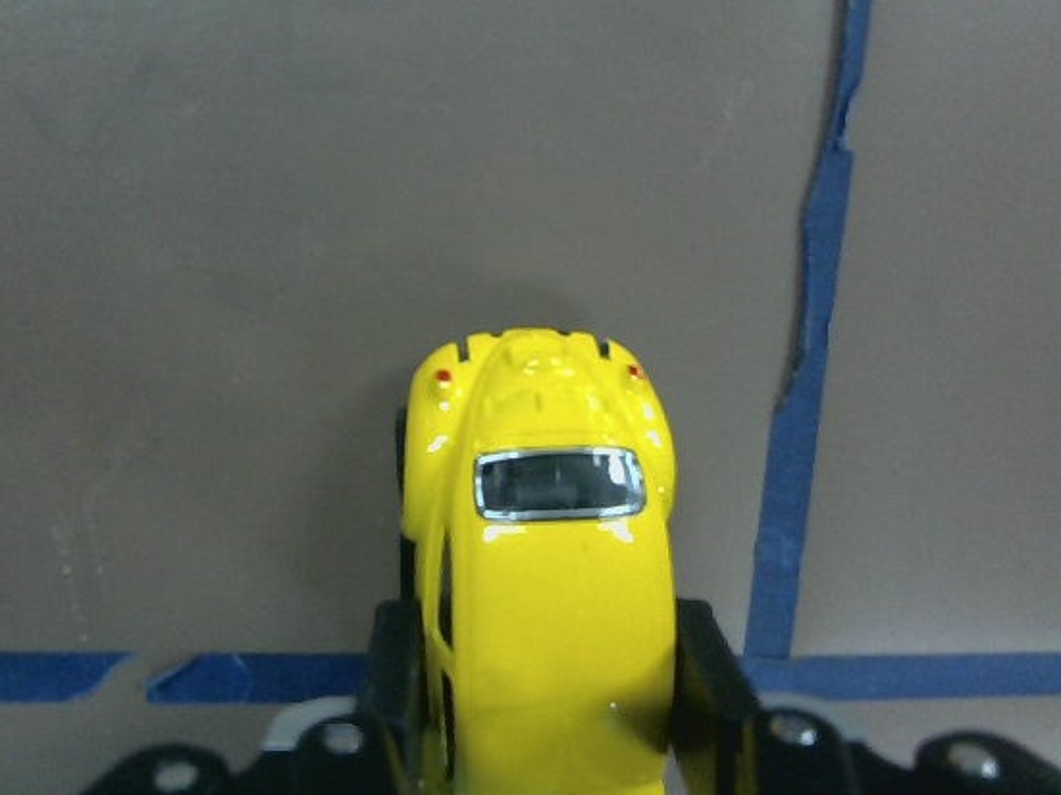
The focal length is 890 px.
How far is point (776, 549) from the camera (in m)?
0.18
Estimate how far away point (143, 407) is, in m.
0.16
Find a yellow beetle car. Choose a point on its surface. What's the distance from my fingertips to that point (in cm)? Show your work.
Where the fingertips would meet: at (543, 661), depth ≈ 16.0 cm
Yellow beetle car: at (538, 462), depth ≈ 13.6 cm
Forward = object depth - fingertip depth = 13.6 - 16.0 = -2.4 cm
Right of the fingertips ≈ -0.2 cm
Down from the fingertips ≈ -3.9 cm
Total distance = sqrt(forward^2 + right^2 + down^2) = sqrt((-2.4)^2 + (-0.2)^2 + (-3.9)^2) = 4.6 cm
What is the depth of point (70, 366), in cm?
15.6
